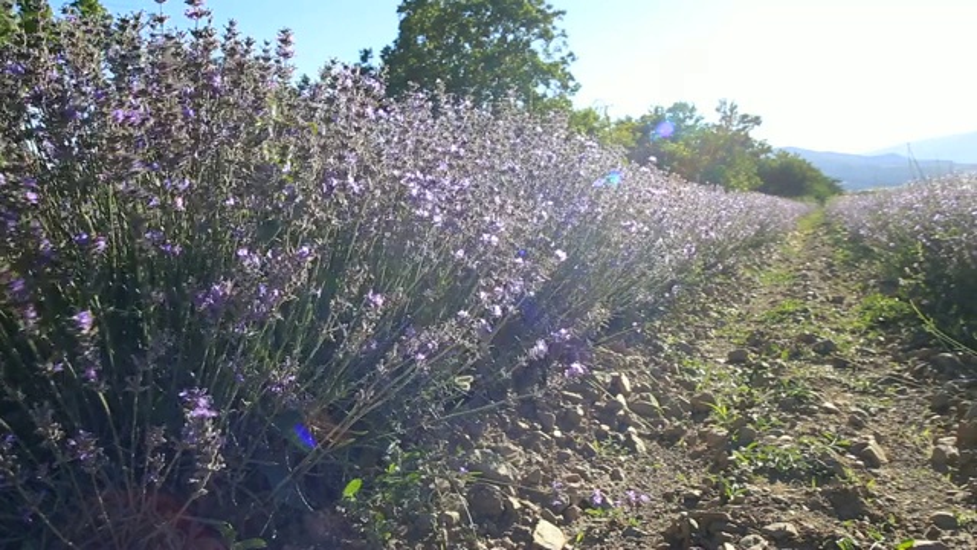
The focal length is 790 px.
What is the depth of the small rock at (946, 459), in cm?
289.8
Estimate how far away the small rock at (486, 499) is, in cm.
236.9
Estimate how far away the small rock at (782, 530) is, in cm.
224.3
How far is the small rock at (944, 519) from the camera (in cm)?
234.6
